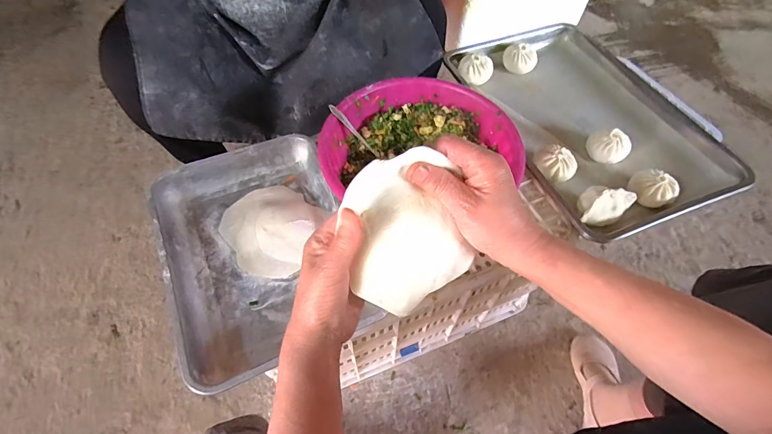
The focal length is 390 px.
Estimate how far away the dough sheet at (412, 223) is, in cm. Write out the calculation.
Edge pixels: (407, 150), (406, 316)
Physical size ≈ 13.9 cm
Size in pixels = √((407 - 406)² + (316 - 150)²) = 166 px
Depth = focal length · physical size / size in pixels = 390 · 13.9 / 166 = 32.7 cm
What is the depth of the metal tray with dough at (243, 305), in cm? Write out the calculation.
Edge pixels: (242, 148), (242, 383)
Physical size ≈ 37.9 cm
Size in pixels = 383 - 148 = 235 px
Depth = focal length · physical size / size in pixels = 390 · 37.9 / 235 = 62.9 cm
